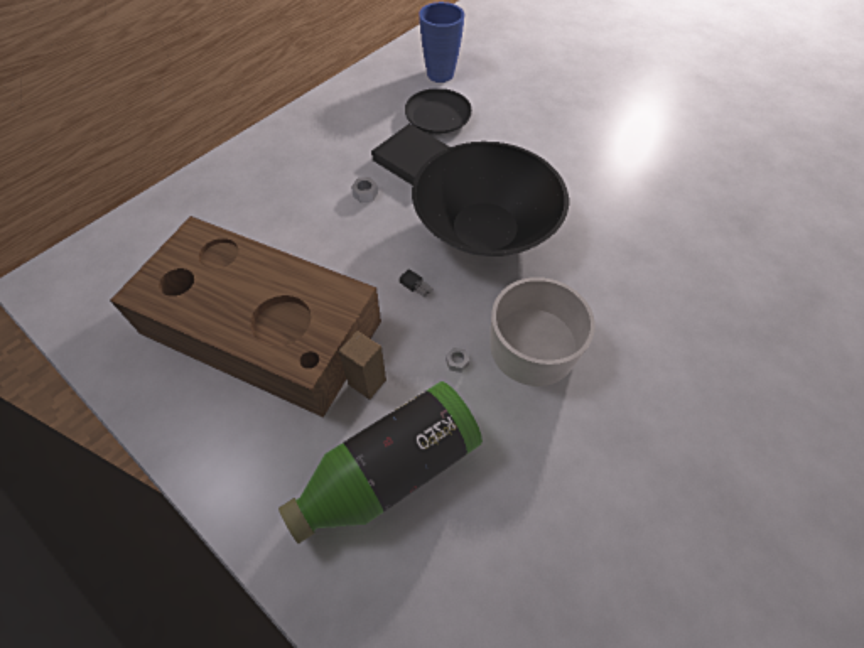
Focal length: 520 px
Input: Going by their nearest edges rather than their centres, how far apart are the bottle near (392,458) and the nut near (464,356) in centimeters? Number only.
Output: 3.4
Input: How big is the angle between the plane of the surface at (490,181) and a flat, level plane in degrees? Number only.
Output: 47
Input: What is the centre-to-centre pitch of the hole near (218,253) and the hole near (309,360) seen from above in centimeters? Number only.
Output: 14.7
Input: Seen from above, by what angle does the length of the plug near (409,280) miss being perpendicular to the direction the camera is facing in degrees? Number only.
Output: 40
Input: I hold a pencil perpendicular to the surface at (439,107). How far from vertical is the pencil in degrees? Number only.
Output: 2
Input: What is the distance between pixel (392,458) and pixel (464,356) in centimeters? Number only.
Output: 13.5
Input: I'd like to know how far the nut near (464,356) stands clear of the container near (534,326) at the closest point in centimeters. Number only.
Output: 2.3
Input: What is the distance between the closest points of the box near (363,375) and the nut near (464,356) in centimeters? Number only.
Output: 5.8
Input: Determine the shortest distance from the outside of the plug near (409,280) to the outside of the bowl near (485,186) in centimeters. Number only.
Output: 4.2
